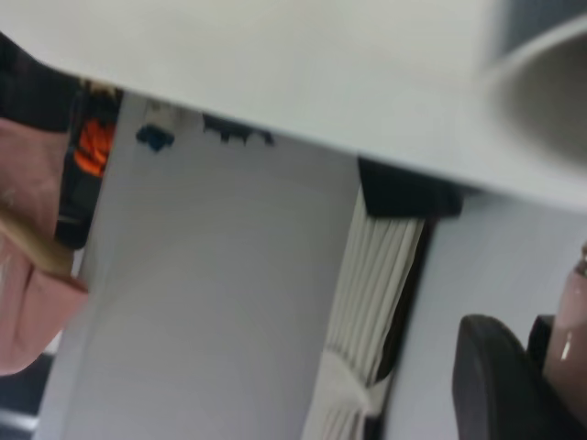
Operator: Is pixel [509, 169] out past 270 mm from the camera?
(A) No
(B) Yes
Robot: (B) Yes
Operator: depth of pixel [252, 396]
(A) 3925 mm
(B) 1361 mm
(C) 2312 mm
Robot: (B) 1361 mm
Operator: Which object lies further away from the lens, pixel [555, 277] or pixel [318, 216]?
(A) pixel [555, 277]
(B) pixel [318, 216]
Robot: (B) pixel [318, 216]
Operator: Depth of pixel [330, 364] from the viewer?
(A) 238 mm
(B) 517 mm
(C) 1122 mm
(D) 110 mm
Robot: (C) 1122 mm
Operator: How far from the camera would you say pixel [520, 279] is?
(A) 700 mm
(B) 1255 mm
Robot: (A) 700 mm
